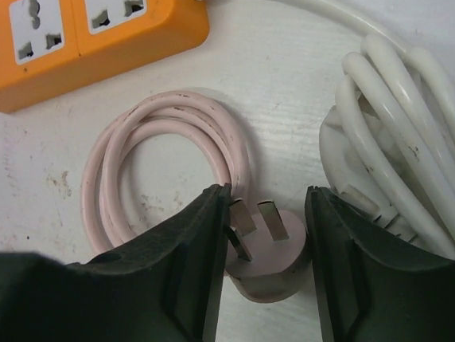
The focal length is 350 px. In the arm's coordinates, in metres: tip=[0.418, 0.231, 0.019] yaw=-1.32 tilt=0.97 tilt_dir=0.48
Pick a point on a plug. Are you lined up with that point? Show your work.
Plug: pixel (266, 254)
Where the gripper would land if lowered vertically: (277, 190)
Gap right in the image ~ 0.007 m (measured parallel to the ground, though from here the point appears left of the landing spot)
Gap up in the image ~ -0.021 m
Image right, in the arm's axes = (cos(yaw), sin(yaw)) = (cos(-1.32), sin(-1.32)) = (0.248, -0.969)
Image up, in the arm's axes = (-sin(yaw), cos(yaw)) = (0.969, 0.248)
Move = gap right * image right + gap up * image up = 0.007 * (0.248, -0.969) + (-0.021) * (0.969, 0.248) = (-0.019, -0.012) m
Goal = tip + move = (0.418, 0.231) + (-0.019, -0.012) = (0.399, 0.219) m
Distance to move = sqrt((-0.019)**2 + (-0.012)**2) = 0.022 m
Lined up (within 0.02 m)? 0.022 >= 0.02, so no
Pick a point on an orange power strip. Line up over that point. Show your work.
Orange power strip: pixel (107, 15)
Where the gripper would land if lowered vertically: (277, 190)
Gap right in the image ~ -0.077 m
Gap up in the image ~ 0.084 m
Image right, in the arm's axes = (cos(yaw), sin(yaw)) = (cos(-1.32), sin(-1.32)) = (0.248, -0.969)
Image up, in the arm's axes = (-sin(yaw), cos(yaw)) = (0.969, 0.248)
Move = gap right * image right + gap up * image up = -0.077 * (0.248, -0.969) + 0.084 * (0.969, 0.248) = (0.062, 0.095) m
Goal = tip + move = (0.418, 0.231) + (0.062, 0.095) = (0.480, 0.326) m
Distance to move = sqrt(0.062**2 + 0.095**2) = 0.113 m
Lined up already (within 0.02 m)? 0.113 >= 0.02, so no
